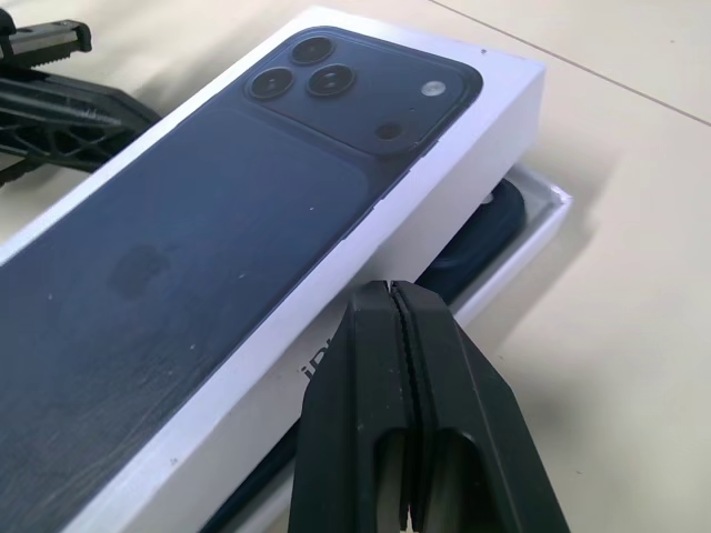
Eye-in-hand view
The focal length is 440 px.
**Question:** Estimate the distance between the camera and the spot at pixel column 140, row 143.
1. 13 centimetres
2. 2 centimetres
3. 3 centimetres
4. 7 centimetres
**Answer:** 1. 13 centimetres

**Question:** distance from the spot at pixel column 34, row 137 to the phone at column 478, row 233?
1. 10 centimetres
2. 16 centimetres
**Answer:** 2. 16 centimetres

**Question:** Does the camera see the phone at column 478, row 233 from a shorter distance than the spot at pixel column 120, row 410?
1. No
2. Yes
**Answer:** 1. No

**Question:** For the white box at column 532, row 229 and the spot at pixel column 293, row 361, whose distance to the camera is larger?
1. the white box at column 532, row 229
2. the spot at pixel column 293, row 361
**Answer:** 1. the white box at column 532, row 229

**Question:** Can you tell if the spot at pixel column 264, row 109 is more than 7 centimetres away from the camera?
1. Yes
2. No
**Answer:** 1. Yes

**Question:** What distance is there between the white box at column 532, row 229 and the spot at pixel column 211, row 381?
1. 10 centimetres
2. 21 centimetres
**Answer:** 1. 10 centimetres

